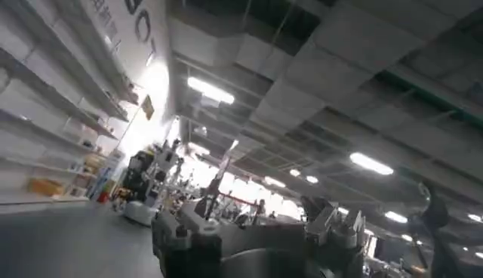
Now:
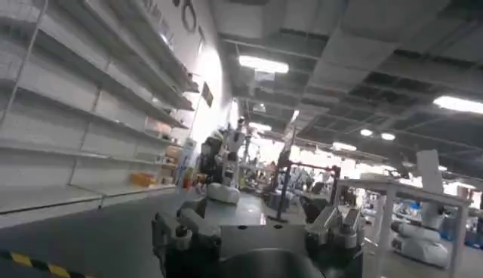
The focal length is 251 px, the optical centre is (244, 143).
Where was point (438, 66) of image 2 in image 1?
[356, 127]
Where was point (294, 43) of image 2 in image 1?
[243, 78]
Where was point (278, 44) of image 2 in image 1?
[227, 76]
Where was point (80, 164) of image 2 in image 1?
out of view
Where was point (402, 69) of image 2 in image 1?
[329, 123]
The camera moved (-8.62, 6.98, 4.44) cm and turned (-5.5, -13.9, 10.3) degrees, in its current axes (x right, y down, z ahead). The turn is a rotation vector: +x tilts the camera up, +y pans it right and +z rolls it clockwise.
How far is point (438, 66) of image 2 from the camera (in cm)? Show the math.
Match in image 1: (356, 127)
Lens distortion: small
With the camera's turn undone = (356, 127) rotated by (5.5, 13.9, -10.3) degrees = (434, 69)
Shift in x = 434 - 438 = -4 px, too small to triangulate
Depth by eye ≈ 502.8 cm
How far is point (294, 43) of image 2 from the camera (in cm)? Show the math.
Match in image 1: (243, 78)
Lens distortion: small
With the camera's turn undone = (243, 78) rotated by (5.5, 13.9, -10.3) degrees = (291, 45)
Shift in x = 291 - 294 = -3 px, too small to triangulate
Depth by eye ≈ 620.2 cm
